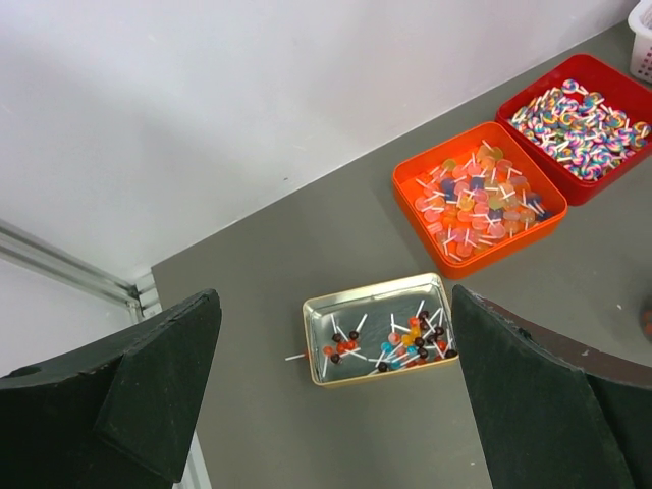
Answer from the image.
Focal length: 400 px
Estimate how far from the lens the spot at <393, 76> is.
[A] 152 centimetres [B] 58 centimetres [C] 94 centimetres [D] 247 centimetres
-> B
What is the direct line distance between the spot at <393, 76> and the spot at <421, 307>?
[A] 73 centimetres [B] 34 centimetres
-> B
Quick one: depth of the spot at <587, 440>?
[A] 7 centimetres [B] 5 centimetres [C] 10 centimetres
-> A
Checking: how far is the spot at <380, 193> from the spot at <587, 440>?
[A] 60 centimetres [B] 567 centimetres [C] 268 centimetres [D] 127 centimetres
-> A
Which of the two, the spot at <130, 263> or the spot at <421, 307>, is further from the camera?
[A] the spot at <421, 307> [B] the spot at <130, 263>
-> B
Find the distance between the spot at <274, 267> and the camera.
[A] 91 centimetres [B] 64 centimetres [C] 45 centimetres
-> B
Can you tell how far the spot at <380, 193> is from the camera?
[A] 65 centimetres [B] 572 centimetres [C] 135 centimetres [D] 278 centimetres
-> A
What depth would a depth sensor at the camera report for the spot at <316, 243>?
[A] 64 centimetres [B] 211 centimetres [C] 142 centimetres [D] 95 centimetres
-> A
